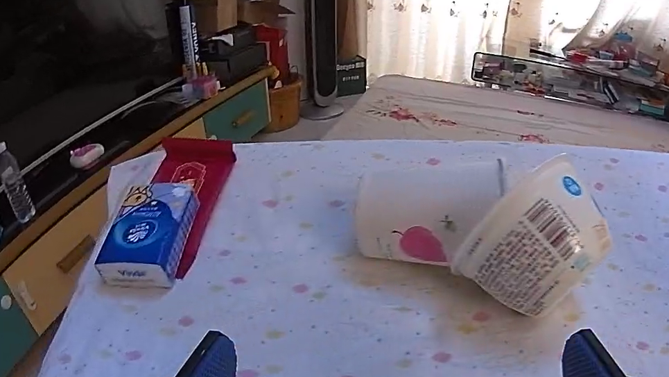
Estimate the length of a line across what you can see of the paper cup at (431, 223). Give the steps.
Real span: about 5.6 cm
Edges: (427, 166), (435, 264)
Span in pixels = sqrt((435 - 427)^2 + (264 - 166)^2) = 98 px
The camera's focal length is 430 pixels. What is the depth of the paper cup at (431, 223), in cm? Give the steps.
Depth = focal length * real span / span in pixels = 430 * 5.6 / 98 = 24.6 cm
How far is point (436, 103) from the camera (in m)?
2.067
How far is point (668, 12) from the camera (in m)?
2.087
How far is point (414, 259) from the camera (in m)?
0.239
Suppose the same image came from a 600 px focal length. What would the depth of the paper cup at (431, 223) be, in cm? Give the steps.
Depth = focal length * real span / span in pixels = 600 * 5.6 / 98 = 34.3 cm
